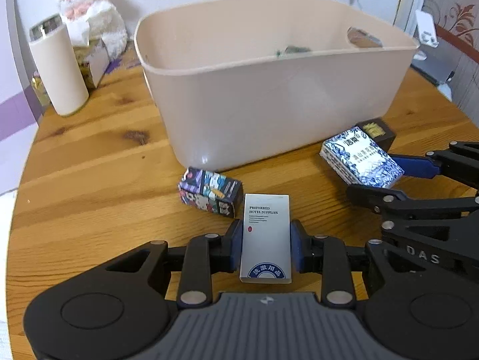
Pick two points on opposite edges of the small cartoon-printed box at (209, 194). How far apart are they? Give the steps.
Real size ≈ 3.3 cm
Opposite edges: (204, 210), (216, 173)
Apparent size = √((216 − 204)² + (210 − 173)²) = 39 px
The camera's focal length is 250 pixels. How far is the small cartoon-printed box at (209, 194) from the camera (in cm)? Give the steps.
Distance = focal length × real size ÷ apparent size = 250 × 3.3 ÷ 39 = 21.2 cm
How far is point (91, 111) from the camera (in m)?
0.290
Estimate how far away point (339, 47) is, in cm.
34.8
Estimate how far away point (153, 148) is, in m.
0.250
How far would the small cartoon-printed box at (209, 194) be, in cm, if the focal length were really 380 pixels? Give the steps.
Distance = focal length × real size ÷ apparent size = 380 × 3.3 ÷ 39 = 32.2 cm
